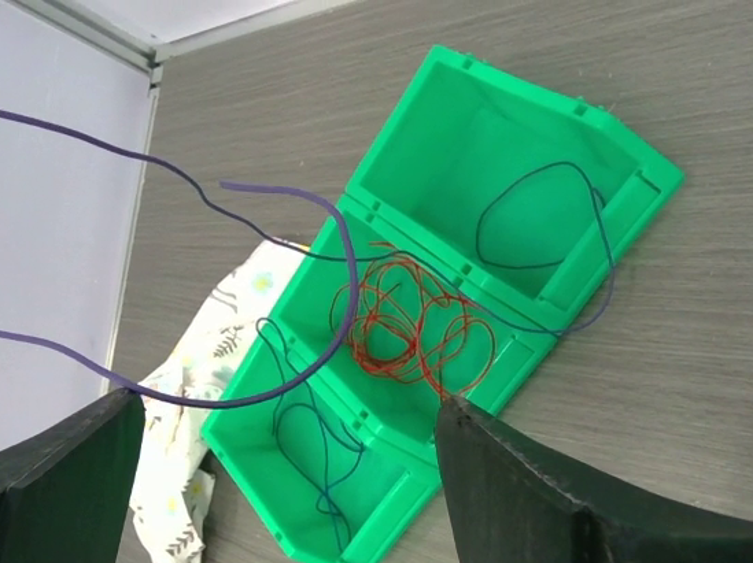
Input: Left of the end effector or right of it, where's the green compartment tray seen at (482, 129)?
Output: right
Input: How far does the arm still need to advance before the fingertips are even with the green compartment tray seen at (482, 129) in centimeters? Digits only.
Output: 34.1
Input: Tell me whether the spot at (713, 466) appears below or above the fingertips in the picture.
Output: below
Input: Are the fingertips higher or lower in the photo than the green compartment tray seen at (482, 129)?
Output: lower
